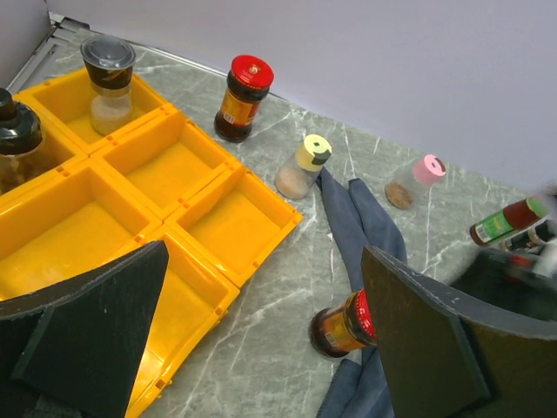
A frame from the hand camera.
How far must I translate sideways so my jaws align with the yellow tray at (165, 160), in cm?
left: 17.1
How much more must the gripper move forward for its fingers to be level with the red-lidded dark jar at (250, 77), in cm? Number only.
37.9
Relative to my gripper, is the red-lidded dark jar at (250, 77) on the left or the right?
left
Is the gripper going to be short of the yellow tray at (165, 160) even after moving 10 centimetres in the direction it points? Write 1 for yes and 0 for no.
1
